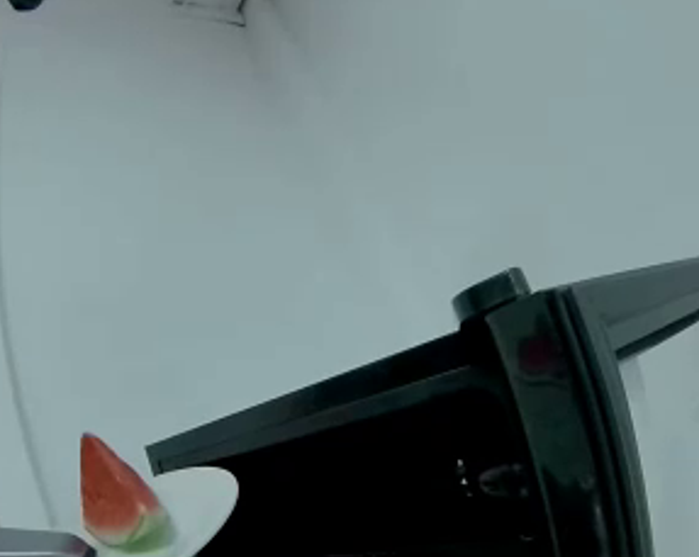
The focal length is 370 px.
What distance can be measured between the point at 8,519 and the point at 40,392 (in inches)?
9.97

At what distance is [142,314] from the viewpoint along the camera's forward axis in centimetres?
73.8

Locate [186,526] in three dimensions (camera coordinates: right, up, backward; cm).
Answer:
(-9.2, -13.5, -16.1)

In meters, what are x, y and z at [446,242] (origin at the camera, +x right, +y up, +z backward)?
(0.232, 0.092, -0.902)

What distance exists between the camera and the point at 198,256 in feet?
2.879

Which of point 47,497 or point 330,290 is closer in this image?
point 47,497

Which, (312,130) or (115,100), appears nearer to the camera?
(115,100)

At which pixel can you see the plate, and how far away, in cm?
(174, 507), 17.9 cm

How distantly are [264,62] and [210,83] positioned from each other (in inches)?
12.32

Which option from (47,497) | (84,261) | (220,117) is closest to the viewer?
(47,497)

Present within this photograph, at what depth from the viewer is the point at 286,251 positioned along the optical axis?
1.027m

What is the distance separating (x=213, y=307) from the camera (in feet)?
2.744

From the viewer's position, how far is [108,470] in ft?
0.534

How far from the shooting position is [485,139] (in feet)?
2.685

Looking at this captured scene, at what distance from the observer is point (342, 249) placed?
45.20 inches

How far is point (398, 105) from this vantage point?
0.992 m

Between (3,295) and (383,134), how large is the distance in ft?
3.242

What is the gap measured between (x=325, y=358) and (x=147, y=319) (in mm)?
448
